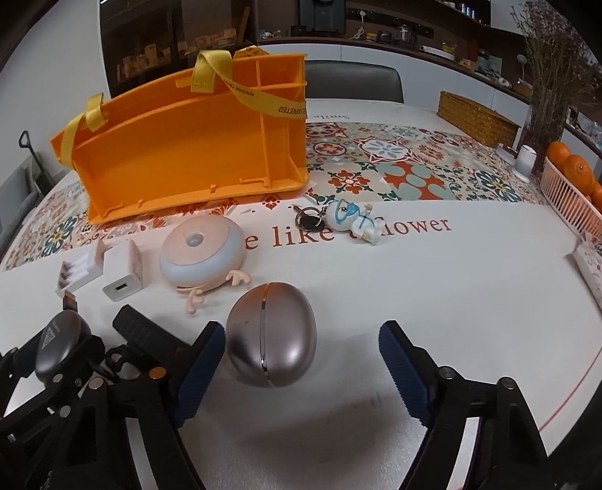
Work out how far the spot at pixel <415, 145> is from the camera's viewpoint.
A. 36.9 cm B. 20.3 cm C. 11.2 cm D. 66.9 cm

A

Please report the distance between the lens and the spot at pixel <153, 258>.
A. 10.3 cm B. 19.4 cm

B

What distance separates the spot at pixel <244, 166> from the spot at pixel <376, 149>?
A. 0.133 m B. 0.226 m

B

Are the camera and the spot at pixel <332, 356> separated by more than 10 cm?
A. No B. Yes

B

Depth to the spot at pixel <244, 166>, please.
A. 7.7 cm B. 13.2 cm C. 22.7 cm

C

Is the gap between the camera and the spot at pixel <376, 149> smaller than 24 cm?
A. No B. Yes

A

